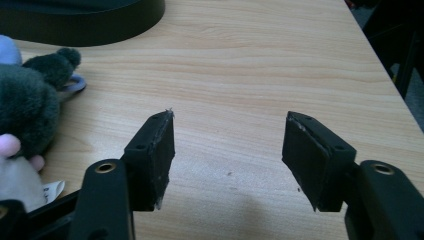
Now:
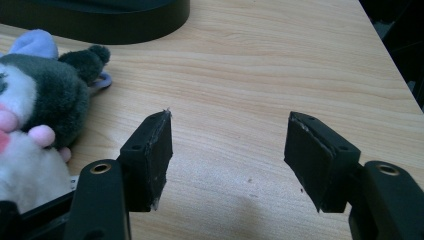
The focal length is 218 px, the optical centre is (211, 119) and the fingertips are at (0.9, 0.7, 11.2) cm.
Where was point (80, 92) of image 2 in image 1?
[47, 97]
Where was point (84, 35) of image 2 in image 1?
[52, 38]
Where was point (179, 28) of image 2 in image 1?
[154, 25]
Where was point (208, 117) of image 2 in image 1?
[186, 113]
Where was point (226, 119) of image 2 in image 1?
[204, 114]
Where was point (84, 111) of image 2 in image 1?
[54, 117]
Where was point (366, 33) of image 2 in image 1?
[344, 18]
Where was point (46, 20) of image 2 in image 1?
[7, 24]
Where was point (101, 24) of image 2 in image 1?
[70, 26]
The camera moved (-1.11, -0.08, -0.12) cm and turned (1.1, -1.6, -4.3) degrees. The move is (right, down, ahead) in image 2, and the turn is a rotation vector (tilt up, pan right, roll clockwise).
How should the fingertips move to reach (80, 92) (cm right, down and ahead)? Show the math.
Match in image 1: (47, 97)
Lens distortion: small
Corrected for the turn = (47, 97) rotated by (-1.1, 1.6, 4.3) degrees = (59, 90)
Shift in x = 59 - 80 = -21 px
Pixels from centre = 59 - 211 = -152 px
Depth = (focal length × move right - pixels from centre × move ahead) / shift = (218 × (-1.11) - (-152) × (-0.12)) / (-21) = (-241.98 - 18.24) / (-21) = -260.22 / (-21) = 12.4 cm
Right of the camera = (x - centre x) × depth / focal length = (80 - 211) × 12.4 / 218 = -7.5 cm
Down from the camera = (y - centre y) × depth / focal length = (92 - 119) × 12.4 / 218 = -1.5 cm
From the fingertips = (right, down, depth) - fingertips = (-7.5, -1.5, 12.4) - (0.9, 0.7, 11.2) = (-8.4, -2.2, 1.2) cm
Between the fingers? no
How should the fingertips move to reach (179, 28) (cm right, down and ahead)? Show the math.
Match in image 1: (154, 25)
Lens distortion: small
Corrected for the turn = (154, 25) rotated by (-1.1, 1.6, 4.3) degrees = (168, 27)
Shift in x = 168 - 179 = -11 px
Pixels from centre = 168 - 211 = -43 px
Depth = (focal length × move right - pixels from centre × move ahead) / shift = (218 × (-1.11) - (-43) × (-0.12)) / (-11) = (-241.98 - 5.16) / (-11) = -247.14 / (-11) = 22.5 cm
Right of the camera = (x - centre x) × depth / focal length = (179 - 211) × 22.5 / 218 = -3.3 cm
Down from the camera = (y - centre y) × depth / focal length = (28 - 119) × 22.5 / 218 = -9.4 cm
From the fingertips = (right, down, depth) - fingertips = (-3.3, -9.4, 22.5) - (0.9, 0.7, 11.2) = (-4.2, -10.1, 11.3) cm
Between the fingers? no
